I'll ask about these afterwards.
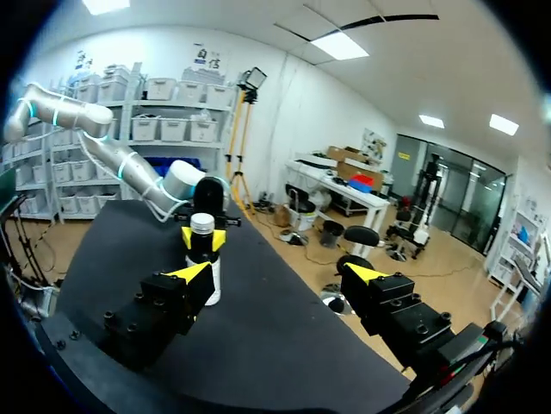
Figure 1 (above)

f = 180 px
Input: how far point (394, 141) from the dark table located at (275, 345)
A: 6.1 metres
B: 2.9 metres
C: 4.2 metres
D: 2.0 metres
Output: A
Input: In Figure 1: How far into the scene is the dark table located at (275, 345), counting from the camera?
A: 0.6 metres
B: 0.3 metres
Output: B
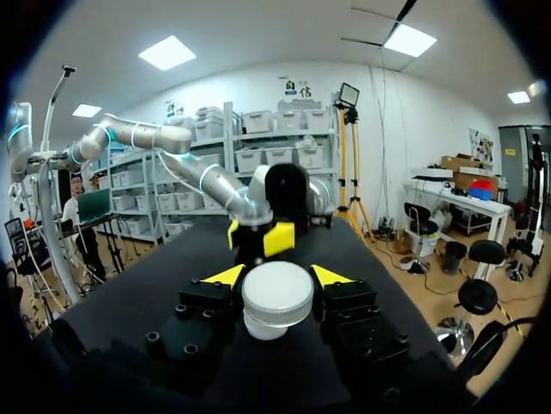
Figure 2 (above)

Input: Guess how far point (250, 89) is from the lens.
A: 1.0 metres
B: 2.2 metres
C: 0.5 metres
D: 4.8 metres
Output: B
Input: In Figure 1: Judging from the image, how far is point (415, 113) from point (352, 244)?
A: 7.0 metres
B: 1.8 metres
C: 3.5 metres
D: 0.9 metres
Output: C
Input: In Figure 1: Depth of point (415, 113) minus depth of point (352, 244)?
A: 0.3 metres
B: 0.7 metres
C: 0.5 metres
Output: B
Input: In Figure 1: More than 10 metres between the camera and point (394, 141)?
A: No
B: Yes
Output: A
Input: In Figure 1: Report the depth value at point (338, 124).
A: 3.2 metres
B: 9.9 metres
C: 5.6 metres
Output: A
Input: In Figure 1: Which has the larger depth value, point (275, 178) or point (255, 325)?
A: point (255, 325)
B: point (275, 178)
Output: B
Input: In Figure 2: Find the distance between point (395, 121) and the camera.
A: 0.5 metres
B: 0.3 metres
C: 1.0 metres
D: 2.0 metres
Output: D
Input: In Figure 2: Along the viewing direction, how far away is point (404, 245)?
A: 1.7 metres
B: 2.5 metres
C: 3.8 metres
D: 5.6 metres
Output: A
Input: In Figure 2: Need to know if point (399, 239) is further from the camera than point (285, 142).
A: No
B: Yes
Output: A
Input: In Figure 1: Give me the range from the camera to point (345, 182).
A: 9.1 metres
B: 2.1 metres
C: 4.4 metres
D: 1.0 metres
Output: B
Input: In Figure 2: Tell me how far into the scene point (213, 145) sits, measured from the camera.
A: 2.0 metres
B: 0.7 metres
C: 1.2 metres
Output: A
